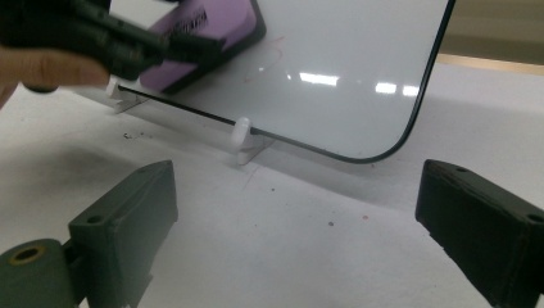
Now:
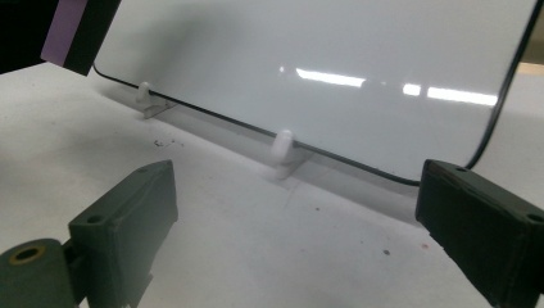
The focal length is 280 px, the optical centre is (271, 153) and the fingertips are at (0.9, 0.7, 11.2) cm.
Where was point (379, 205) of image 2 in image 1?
[329, 184]
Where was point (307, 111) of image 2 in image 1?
[264, 101]
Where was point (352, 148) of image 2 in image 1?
[303, 133]
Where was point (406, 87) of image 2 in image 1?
[349, 81]
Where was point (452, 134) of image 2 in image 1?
[386, 120]
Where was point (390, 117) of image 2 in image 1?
[336, 107]
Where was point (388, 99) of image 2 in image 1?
[334, 91]
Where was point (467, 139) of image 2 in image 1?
[397, 123]
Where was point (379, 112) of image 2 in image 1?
[326, 102]
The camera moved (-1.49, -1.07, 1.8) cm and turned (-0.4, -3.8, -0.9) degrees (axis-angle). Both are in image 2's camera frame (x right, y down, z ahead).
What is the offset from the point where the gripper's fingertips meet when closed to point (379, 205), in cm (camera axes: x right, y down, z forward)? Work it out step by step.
Match in image 1: (329, 184)
Lens distortion: small
With the camera's turn undone = (329, 184) rotated by (0.4, 3.8, 0.9) degrees = (348, 184)
Parallax in x = 348 - 379 = -31 px
Pixels from centre = 348 - 271 = 77 px
Depth = (focal length * move right - pixels from centre * move ahead) / parallax = (280 * (-1.49) - 77 * 1.8) / (-31) = (-417.2 - 138.6) / (-31) = -555.8 / (-31) = 17.9 cm
Right of the camera = (x - centre x) * depth / focal length = (379 - 271) * 17.9 / 280 = 6.9 cm
Down from the camera = (y - centre y) * depth / focal length = (205 - 153) * 17.9 / 280 = 3.3 cm
Offset = (right, down, depth) - fingertips = (6.9, 3.3, 17.9) - (0.9, 0.7, 11.2) = (6.0, 2.6, 6.7) cm
Between the fingers? no
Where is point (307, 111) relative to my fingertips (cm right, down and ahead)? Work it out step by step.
Match in image 1: (264, 101)
Lens distortion: small
With the camera's turn undone = (264, 101) rotated by (0.4, 3.8, 0.9) degrees = (283, 99)
Parallax in x = 283 - 307 = -24 px
Pixels from centre = 283 - 271 = 12 px
Depth = (focal length * move right - pixels from centre * move ahead) / parallax = (280 * (-1.49) - 12 * 1.8) / (-24) = (-417.2 - 21.6) / (-24) = -438.8 / (-24) = 18.3 cm
Right of the camera = (x - centre x) * depth / focal length = (307 - 271) * 18.3 / 280 = 2.4 cm
Down from the camera = (y - centre y) * depth / focal length = (111 - 153) * 18.3 / 280 = -2.7 cm
Offset = (right, down, depth) - fingertips = (2.4, -2.7, 18.3) - (0.9, 0.7, 11.2) = (1.5, -3.4, 7.1) cm
Between the fingers? no
